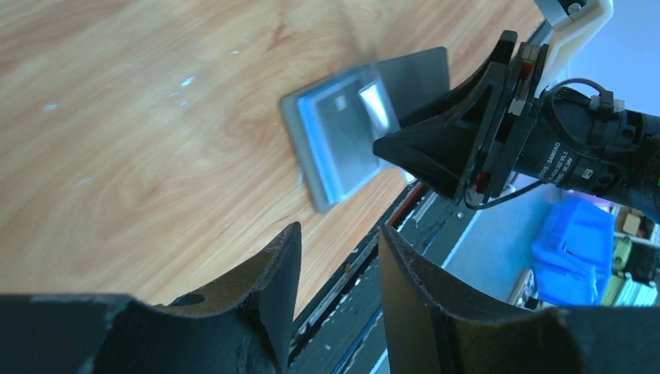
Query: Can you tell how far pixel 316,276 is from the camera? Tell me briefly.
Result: Pixel 316,276 lies at roughly 327 mm from the camera.
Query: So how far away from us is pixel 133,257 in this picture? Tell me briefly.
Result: The range from the camera to pixel 133,257 is 219 mm.
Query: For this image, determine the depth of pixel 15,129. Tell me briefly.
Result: In this image, the depth of pixel 15,129 is roughly 173 mm.
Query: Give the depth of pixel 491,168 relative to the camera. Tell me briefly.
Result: Looking through the camera, pixel 491,168 is about 229 mm away.
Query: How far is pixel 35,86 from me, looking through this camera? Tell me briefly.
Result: The estimated depth of pixel 35,86 from the camera is 175 mm.
